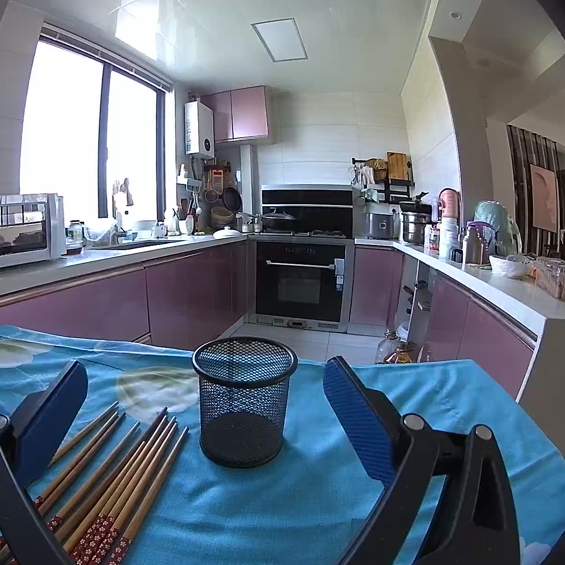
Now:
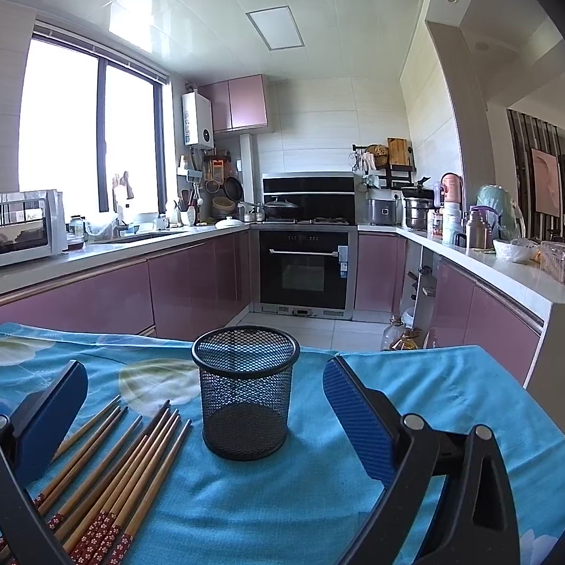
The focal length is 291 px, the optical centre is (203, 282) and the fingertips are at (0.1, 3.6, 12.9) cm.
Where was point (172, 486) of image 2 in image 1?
[170, 492]
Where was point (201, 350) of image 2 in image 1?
[200, 359]
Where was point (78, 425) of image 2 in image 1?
[76, 430]
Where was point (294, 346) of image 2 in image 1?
[292, 358]
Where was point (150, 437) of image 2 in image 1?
[148, 443]
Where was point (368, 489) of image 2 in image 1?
[361, 497]
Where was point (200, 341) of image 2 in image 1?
[200, 350]
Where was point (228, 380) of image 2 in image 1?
[226, 390]
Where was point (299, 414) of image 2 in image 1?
[295, 424]
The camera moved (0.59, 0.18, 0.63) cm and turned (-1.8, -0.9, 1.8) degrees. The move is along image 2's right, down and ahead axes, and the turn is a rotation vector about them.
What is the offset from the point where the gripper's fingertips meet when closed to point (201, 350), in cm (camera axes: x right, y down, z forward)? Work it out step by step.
Match in image 1: (200, 359)
Lens distortion: small
Corrected for the turn = (200, 359) rotated by (1.8, 0.9, -1.8) degrees = (207, 349)
Parallax in x = 207 − 201 = 6 px, too small to triangulate
Estimated depth ≈ 25.1 cm
Right of the camera = (x − centre x) × depth ÷ focal length = (201 − 203) × 25.1 ÷ 291 = -0.2 cm
Down from the camera = (y − centre y) × depth ÷ focal length = (350 − 282) × 25.1 ÷ 291 = 5.9 cm
From the fingertips = (right, down, depth) − fingertips = (-0.2, 5.9, 25.1) − (0.1, 3.6, 12.9) = (-0.3, 2.3, 12.2) cm
Between the fingers? no
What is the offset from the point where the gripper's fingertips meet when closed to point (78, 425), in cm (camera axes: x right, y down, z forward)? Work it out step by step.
Match in image 1: (76, 430)
Lens distortion: too large to triangulate
Estimated depth ≈ 26.8 cm
Right of the camera ≈ -13.6 cm
Down from the camera ≈ 15.6 cm
From the fingertips = (right, down, depth) − fingertips = (-13.6, 15.6, 26.8) − (0.1, 3.6, 12.9) = (-13.7, 12.0, 13.9) cm
Between the fingers? no
